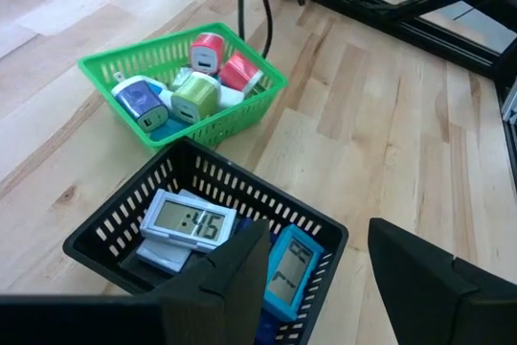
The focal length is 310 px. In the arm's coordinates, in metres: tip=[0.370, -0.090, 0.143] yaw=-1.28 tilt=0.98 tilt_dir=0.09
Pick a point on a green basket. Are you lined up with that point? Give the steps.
Green basket: pixel (154, 57)
Spot straight below the gripper: (248, 315)
Gap right in the image ≈ -0.119 m
Gap up in the image ≈ 0.226 m
Image right, in the arm's axes = (cos(yaw), sin(yaw)) = (cos(-1.28), sin(-1.28)) = (0.287, -0.958)
Image up, in the arm's axes = (-sin(yaw), cos(yaw)) = (0.958, 0.287)
Move = gap right × image right + gap up × image up = -0.119 × (0.287, -0.958) + 0.226 × (0.958, 0.287) = (0.182, 0.179) m
New position = tip + move = (0.370, -0.090) + (0.182, 0.179) = (0.552, 0.089) m
Distance to move = √(0.182² + 0.179²) = 0.255 m
Lined up (within 0.02 m)? 0.255 ≥ 0.02, so no
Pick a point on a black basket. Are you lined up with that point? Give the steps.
Black basket: pixel (187, 167)
Spot straight below the gripper: (248, 315)
Gap right in the image ≈ -0.064 m
Gap up in the image ≈ 0.106 m
Image right, in the arm's axes = (cos(yaw), sin(yaw)) = (cos(-1.28), sin(-1.28)) = (0.287, -0.958)
Image up, in the arm's axes = (-sin(yaw), cos(yaw)) = (0.958, 0.287)
Move = gap right × image right + gap up × image up = -0.064 × (0.287, -0.958) + 0.106 × (0.958, 0.287) = (0.083, 0.092) m
New position = tip + move = (0.370, -0.090) + (0.083, 0.092) = (0.453, 0.002) m
Distance to move = √(0.083² + 0.092²) = 0.124 m
Lined up (within 0.02 m)? 0.124 ≥ 0.02, so no
